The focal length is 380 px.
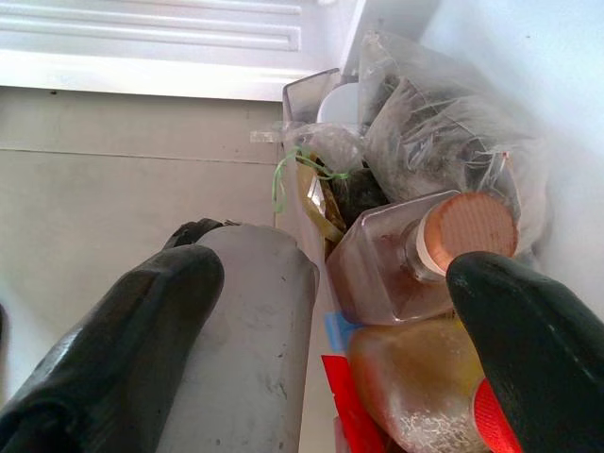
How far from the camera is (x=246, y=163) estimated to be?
47.5 cm

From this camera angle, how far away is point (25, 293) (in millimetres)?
437

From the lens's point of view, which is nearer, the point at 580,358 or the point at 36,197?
the point at 580,358

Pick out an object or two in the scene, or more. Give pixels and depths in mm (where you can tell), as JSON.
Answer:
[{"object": "grey cylinder", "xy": [249, 340], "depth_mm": 111}, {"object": "orange stopper", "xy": [469, 226]}]

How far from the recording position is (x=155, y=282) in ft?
0.237

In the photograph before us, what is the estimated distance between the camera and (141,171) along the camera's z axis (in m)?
0.468

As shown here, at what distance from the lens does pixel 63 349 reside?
59 millimetres

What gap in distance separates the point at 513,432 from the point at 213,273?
0.076 meters

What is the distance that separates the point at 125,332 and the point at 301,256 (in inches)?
4.29

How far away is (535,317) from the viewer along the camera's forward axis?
0.229ft

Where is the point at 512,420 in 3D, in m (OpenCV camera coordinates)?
(0.043, 0.042, 0.078)

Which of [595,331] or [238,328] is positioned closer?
[595,331]

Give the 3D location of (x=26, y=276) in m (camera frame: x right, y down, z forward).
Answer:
(-0.327, 0.067, 0.440)

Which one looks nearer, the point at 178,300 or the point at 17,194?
the point at 178,300

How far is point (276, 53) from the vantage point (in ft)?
1.507

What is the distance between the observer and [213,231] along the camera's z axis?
0.167 meters

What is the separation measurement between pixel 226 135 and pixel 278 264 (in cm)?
36.1

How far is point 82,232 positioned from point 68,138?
0.403ft
